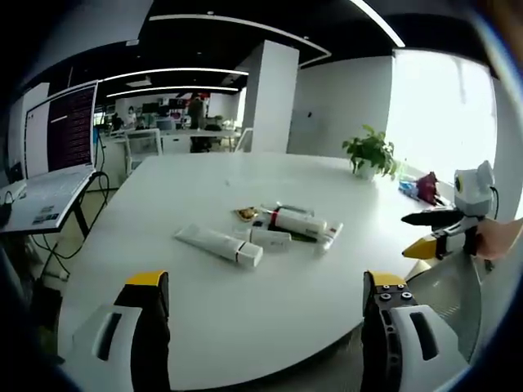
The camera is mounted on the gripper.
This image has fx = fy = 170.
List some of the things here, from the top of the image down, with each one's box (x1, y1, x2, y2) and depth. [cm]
- computer monitor: [168, 99, 186, 109], 421.3 cm
- computer monitor: [142, 103, 159, 114], 389.5 cm
- computer monitor: [158, 105, 169, 117], 416.7 cm
- green potted plant: [342, 124, 397, 180], 90.3 cm
- white chair: [125, 128, 163, 176], 151.3 cm
- white chair: [234, 128, 253, 153], 214.4 cm
- white desk: [114, 130, 241, 154], 207.8 cm
- white desk: [58, 154, 427, 390], 18.7 cm
- blue plastic package: [399, 180, 419, 200], 83.6 cm
- white tube: [270, 208, 326, 239], 38.1 cm
- white tube: [320, 223, 343, 252], 36.0 cm
- white tube: [174, 224, 263, 268], 29.2 cm
- white tube: [235, 227, 292, 252], 34.8 cm

